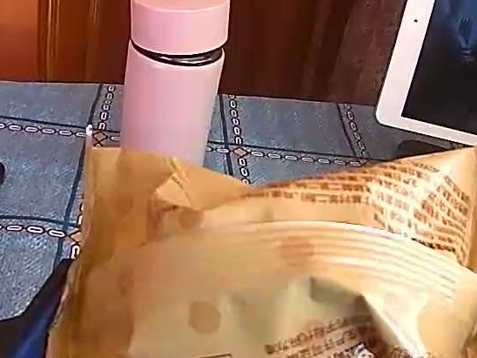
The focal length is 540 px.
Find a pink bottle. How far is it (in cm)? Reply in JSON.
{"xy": [179, 20], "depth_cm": 30.7}
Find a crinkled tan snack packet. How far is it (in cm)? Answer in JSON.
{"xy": [295, 319], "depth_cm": 8.1}
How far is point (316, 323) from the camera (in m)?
0.082
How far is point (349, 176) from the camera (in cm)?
9.7
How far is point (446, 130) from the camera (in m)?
0.408
